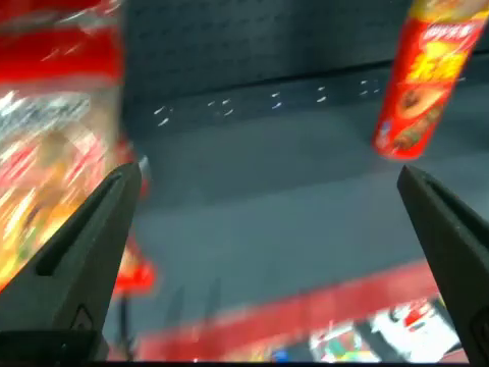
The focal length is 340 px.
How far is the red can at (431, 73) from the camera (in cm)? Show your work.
Real span ≈ 7.2 cm
Edges: (396, 55), (454, 85)
Apparent span = √((454 - 396)² + (85 - 55)²) = 65 px
Distance from the camera = focal length · real span / apparent span = 340 · 7.2 / 65 = 37.7 cm
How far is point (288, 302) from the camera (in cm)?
27.6
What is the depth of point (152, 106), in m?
0.433
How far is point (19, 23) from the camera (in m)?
0.311
